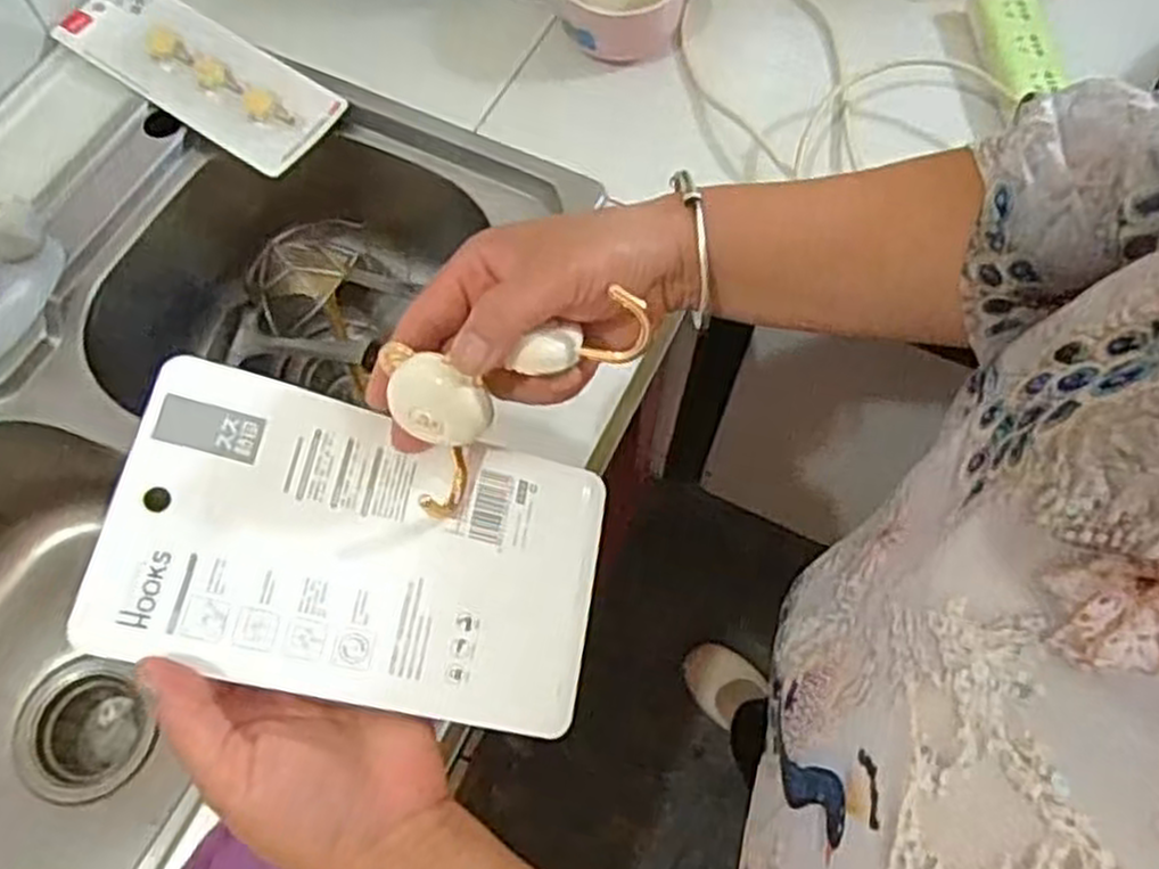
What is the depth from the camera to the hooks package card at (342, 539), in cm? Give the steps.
Edges: (108, 505), (592, 596)
True size across the line of sight ≈ 20.6 cm
Apparent size = √((592 − 108)² + (596 − 505)²) = 492 px
Focal length ≈ 900 px
Depth = focal length × true size ÷ apparent size = 900 × 20.6 ÷ 492 = 37.7 cm
